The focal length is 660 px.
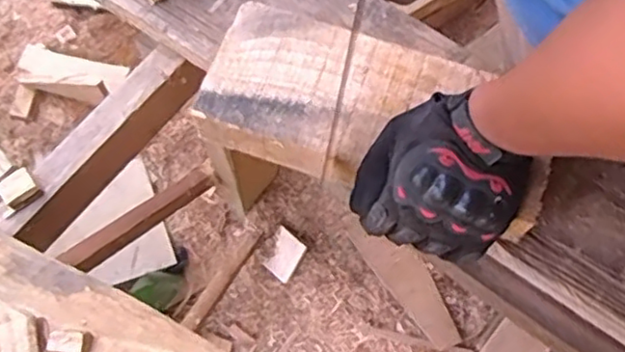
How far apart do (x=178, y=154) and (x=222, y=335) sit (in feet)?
1.23

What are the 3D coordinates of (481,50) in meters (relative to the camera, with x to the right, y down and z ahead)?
(0.336, -0.249, 1.307)

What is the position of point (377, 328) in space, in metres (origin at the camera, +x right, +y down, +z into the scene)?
(0.118, 0.277, 1.204)

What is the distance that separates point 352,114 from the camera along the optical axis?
54.5 centimetres

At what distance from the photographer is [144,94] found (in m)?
0.64

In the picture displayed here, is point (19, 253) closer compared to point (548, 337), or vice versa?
point (19, 253)

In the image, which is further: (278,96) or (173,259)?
(173,259)

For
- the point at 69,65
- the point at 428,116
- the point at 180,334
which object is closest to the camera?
the point at 428,116

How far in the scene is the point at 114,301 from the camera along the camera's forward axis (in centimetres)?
56.6

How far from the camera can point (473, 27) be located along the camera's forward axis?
4.505ft

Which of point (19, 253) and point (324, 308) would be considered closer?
point (19, 253)

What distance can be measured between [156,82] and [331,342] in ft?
2.47

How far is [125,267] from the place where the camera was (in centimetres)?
128.6

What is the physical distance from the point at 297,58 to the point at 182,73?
16.4 centimetres

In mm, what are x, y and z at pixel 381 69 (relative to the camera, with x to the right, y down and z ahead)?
(58, -90, 559)

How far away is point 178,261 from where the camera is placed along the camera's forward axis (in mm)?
1312

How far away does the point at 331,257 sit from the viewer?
1.25 m

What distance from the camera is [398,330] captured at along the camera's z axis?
1.20 m

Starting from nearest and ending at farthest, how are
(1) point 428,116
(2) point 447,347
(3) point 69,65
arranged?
(1) point 428,116 < (2) point 447,347 < (3) point 69,65

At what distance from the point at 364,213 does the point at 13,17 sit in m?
1.23

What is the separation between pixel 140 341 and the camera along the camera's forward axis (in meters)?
0.54

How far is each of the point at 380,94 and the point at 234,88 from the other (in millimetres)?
122

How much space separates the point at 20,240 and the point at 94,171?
0.302 ft
